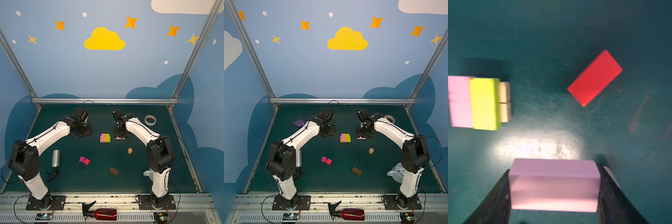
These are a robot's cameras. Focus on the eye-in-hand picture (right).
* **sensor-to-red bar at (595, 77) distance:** 6 inches
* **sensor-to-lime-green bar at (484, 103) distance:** 6 inches
